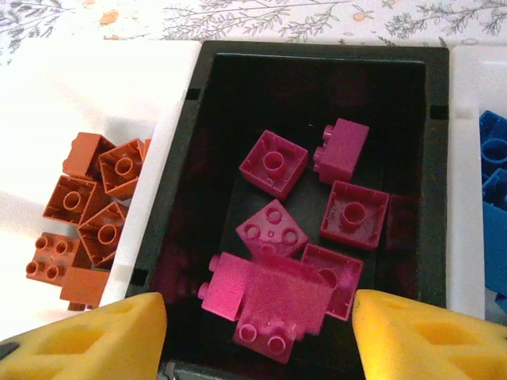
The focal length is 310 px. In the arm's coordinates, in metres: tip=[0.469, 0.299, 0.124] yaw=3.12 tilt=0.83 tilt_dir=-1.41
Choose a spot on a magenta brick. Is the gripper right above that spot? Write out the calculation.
Magenta brick: pixel (289, 294)
Spot straight below the gripper: (285, 309)
Gap right in the picture: about 0.003 m
Gap up in the picture: about 0.008 m
Picture right, in the arm's axes = (cos(yaw), sin(yaw)) = (cos(3.12), sin(3.12)) = (-1.000, 0.022)
Picture up, in the arm's axes = (-sin(yaw), cos(yaw)) = (-0.022, -1.000)
Move = gap right * picture right + gap up * picture up = 0.003 * (-1.000, 0.022) + 0.008 * (-0.022, -1.000) = (-0.003, -0.008) m
Target = tip + move = (0.469, 0.299) + (-0.003, -0.008) = (0.466, 0.291) m
Length of the move = sqrt((-0.003)^2 + (-0.008)^2) = 0.009 m
Lined up (within 0.02 m)? 0.009 < 0.02, so yes
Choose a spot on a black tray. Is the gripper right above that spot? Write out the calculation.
Black tray: pixel (170, 199)
Spot straight below the gripper: (285, 309)
Gap right in the picture: about -0.042 m
Gap up in the picture: about 0.046 m
Picture right, in the arm's axes = (cos(yaw), sin(yaw)) = (cos(3.12), sin(3.12)) = (-1.000, 0.022)
Picture up, in the arm's axes = (-sin(yaw), cos(yaw)) = (-0.022, -1.000)
Move = gap right * picture right + gap up * picture up = -0.042 * (-1.000, 0.022) + 0.046 * (-0.022, -1.000) = (0.041, -0.047) m
Target = tip + move = (0.469, 0.299) + (0.041, -0.047) = (0.510, 0.252) m
Length of the move = sqrt(0.041^2 + (-0.047)^2) = 0.062 m
Lined up (within 0.02 m)? 0.062 >= 0.02, so no
